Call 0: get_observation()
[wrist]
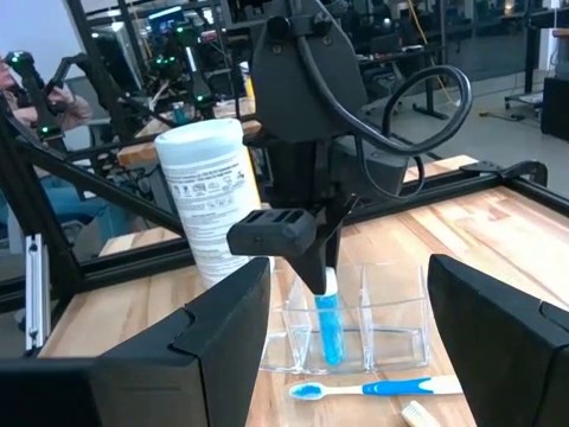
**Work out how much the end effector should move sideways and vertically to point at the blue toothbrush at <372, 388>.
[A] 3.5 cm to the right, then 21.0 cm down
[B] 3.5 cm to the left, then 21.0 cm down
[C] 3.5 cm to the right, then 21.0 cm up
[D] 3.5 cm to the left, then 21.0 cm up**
[A] 3.5 cm to the right, then 21.0 cm down

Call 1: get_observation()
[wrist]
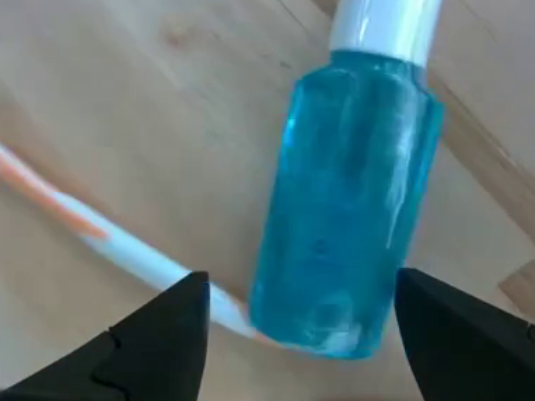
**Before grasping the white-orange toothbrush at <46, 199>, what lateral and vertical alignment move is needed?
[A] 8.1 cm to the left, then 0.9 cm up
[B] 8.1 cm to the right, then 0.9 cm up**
[A] 8.1 cm to the left, then 0.9 cm up

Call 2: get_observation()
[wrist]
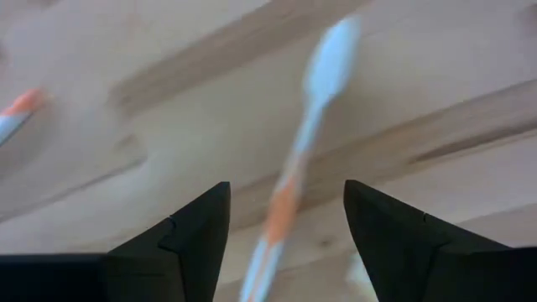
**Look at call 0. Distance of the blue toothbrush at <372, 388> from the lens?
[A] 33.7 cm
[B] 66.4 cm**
[A] 33.7 cm

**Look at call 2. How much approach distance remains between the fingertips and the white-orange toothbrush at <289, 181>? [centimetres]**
3.0 cm

